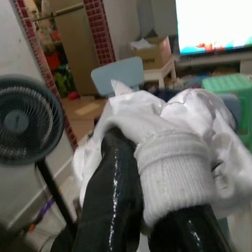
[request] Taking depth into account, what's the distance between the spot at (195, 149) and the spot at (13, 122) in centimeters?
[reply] approximately 60.4 centimeters
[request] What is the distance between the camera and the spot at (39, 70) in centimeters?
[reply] approximately 126.4 centimeters
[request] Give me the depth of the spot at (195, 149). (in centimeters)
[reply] approximately 6.1 centimeters
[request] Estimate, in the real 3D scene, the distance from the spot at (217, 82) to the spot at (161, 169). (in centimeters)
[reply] approximately 138.8 centimeters
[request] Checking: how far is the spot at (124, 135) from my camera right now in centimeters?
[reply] approximately 7.6 centimeters
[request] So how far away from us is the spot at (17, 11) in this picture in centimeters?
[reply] approximately 111.9 centimeters
